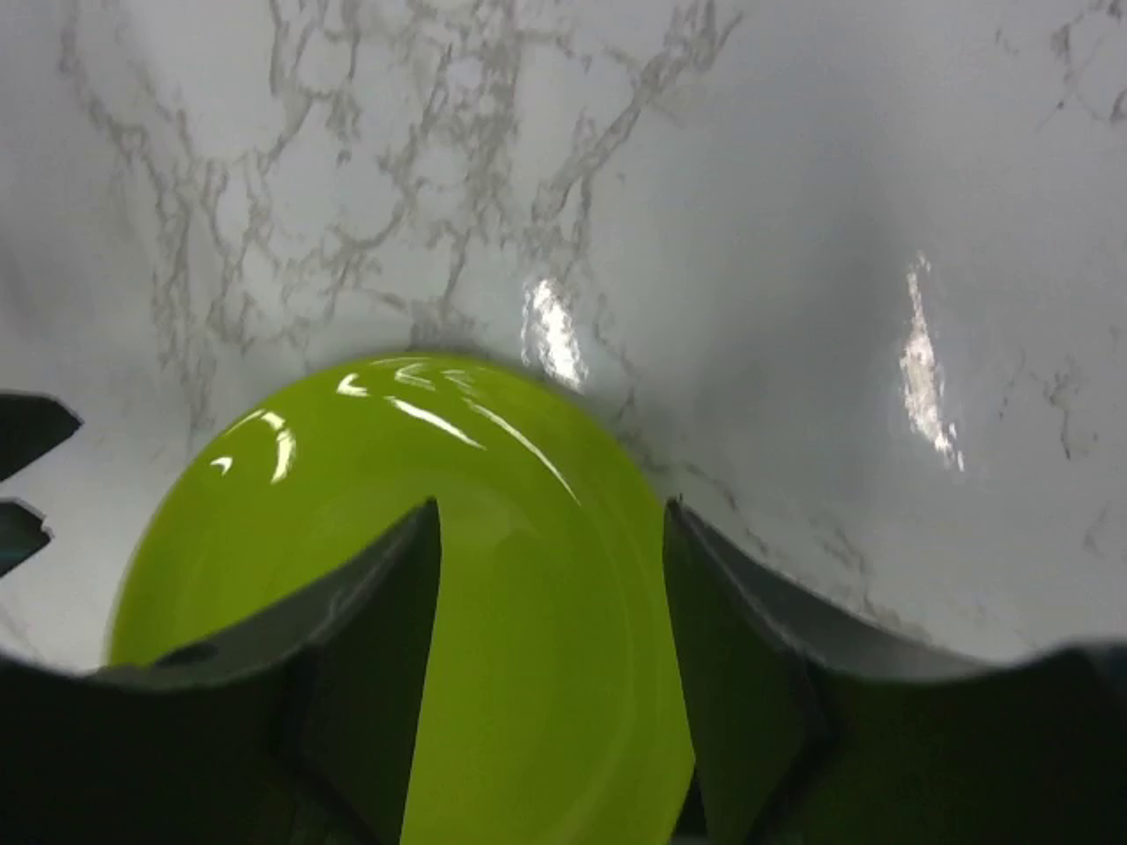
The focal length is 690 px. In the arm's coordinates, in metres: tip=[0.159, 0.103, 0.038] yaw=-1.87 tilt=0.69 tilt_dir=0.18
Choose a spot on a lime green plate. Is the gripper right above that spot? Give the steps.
Lime green plate: at (553, 731)
Spot straight below the gripper: (583, 488)
Offset right in the picture ≈ -0.007 m
Offset up in the picture ≈ -0.070 m
Picture right, in the arm's axes = (cos(yaw), sin(yaw)) = (cos(-1.87), sin(-1.87)) = (-0.295, -0.956)
Picture up, in the arm's axes = (-sin(yaw), cos(yaw)) = (0.956, -0.295)
Move = offset right × picture right + offset up × picture up = -0.007 × (-0.295, -0.956) + (-0.070) × (0.956, -0.295) = (-0.065, 0.027) m
Goal = tip + move = (0.159, 0.103) + (-0.065, 0.027) = (0.094, 0.130) m
Distance to move = √((-0.065)² + 0.027²) = 0.070 m
Lined up (within 0.02 m)? 0.070 ≥ 0.02, so no
